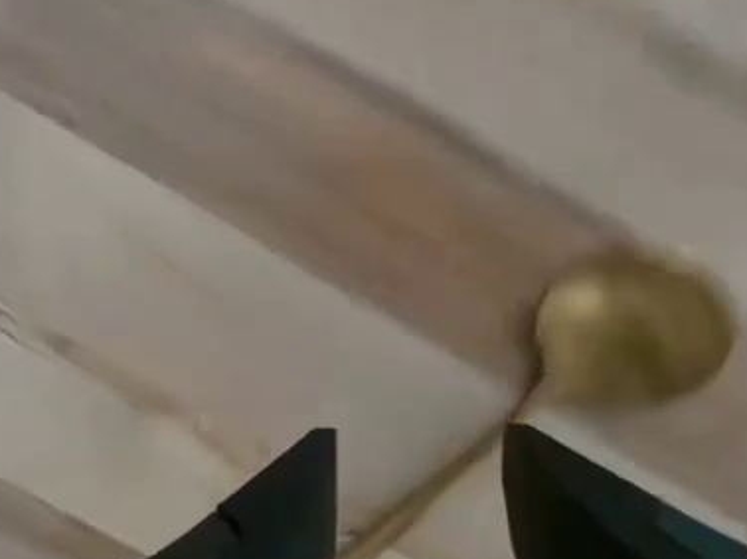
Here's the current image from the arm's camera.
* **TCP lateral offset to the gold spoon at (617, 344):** 4.9cm to the right.
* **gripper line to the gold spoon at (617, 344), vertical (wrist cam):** 0.3cm up.
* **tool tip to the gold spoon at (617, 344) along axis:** 4.4cm.
